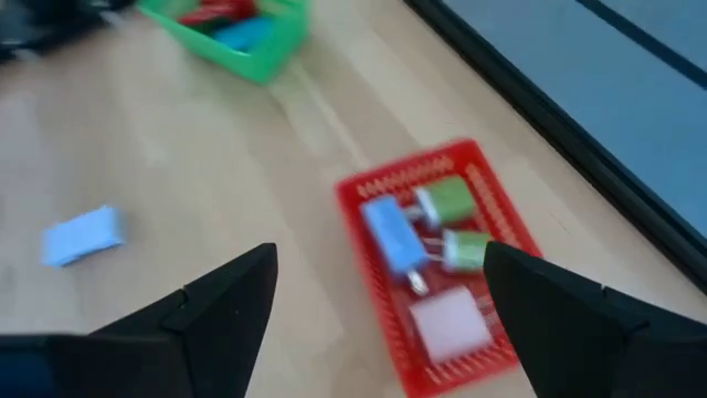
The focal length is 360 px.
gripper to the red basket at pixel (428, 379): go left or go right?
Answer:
right
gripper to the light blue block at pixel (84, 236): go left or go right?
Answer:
left
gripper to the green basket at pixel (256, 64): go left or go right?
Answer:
left
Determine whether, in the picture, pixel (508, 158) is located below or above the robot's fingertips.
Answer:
above
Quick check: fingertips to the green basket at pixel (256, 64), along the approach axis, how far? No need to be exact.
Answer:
0.28 m
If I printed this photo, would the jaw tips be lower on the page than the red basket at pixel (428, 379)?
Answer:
no
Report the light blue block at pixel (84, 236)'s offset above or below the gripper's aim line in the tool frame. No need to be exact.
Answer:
down: 0.09 m
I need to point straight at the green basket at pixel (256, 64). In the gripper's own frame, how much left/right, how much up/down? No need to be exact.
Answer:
left: 0.11 m; up: 0.05 m
